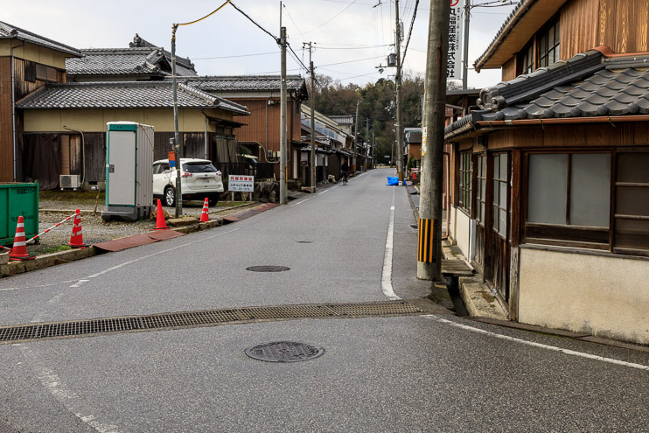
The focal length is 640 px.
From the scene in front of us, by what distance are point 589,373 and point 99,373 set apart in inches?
176

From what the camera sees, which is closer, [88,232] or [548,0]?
[548,0]

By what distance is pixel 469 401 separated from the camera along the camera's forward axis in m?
5.18

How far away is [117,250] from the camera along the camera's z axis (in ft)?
45.3

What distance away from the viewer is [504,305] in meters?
9.03

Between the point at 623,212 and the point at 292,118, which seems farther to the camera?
the point at 292,118

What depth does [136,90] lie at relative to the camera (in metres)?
30.7

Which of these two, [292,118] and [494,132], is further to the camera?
[292,118]

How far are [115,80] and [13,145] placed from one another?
1040 centimetres

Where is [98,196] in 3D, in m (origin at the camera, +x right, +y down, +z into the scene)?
(-9.89, -0.88, 27.47)

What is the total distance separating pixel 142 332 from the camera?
7.11m

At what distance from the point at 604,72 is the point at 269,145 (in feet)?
116

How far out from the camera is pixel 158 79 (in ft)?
122

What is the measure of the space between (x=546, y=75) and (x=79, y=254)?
9361 mm

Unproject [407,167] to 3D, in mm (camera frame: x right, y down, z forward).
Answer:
(7830, -4665, 60967)

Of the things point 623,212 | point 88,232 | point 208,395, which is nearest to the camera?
point 208,395

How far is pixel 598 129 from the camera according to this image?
737cm

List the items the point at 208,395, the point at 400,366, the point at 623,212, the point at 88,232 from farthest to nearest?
the point at 88,232 → the point at 623,212 → the point at 400,366 → the point at 208,395

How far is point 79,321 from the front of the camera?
7.57 metres

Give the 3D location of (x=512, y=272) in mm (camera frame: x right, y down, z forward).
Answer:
(2414, 721, 8333)

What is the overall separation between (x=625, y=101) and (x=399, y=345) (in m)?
3.55

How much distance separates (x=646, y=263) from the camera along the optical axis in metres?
7.11

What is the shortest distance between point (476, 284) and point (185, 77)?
37315 millimetres
